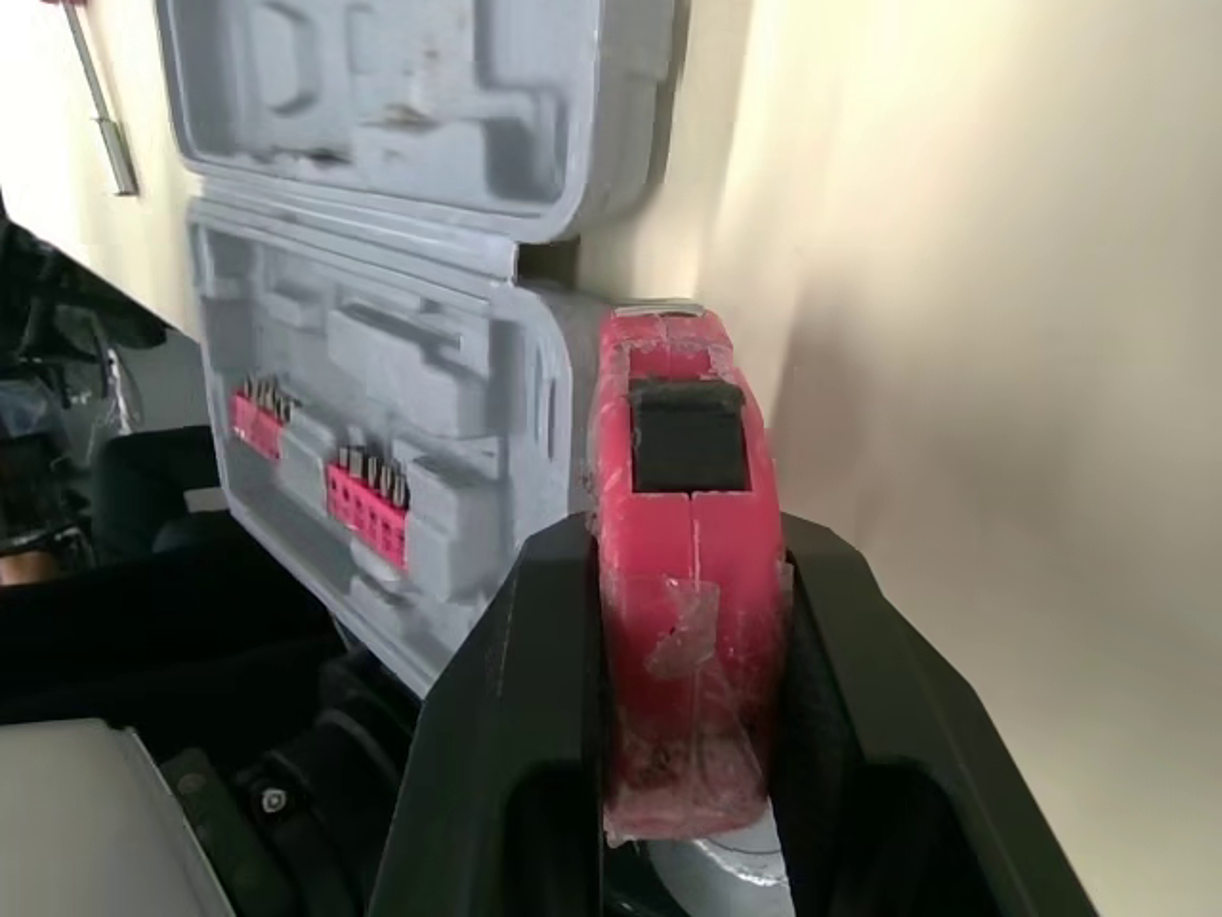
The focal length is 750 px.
- camera depth of the red tape measure: 6.7cm.
- the red tape measure est. width: 1.7cm.
